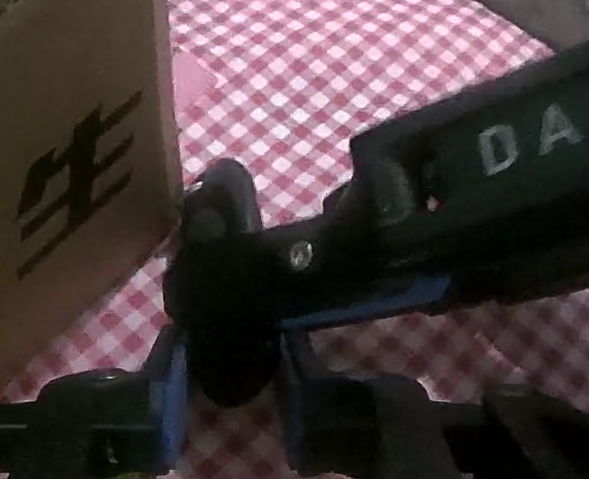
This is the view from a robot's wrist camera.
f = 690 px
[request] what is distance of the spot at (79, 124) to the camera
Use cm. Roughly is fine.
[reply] 12
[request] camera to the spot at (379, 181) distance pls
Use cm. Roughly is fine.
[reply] 9
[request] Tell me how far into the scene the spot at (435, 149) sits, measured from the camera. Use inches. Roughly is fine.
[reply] 3
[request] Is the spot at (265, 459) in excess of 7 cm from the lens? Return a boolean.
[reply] true
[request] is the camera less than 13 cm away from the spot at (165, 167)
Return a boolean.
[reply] false
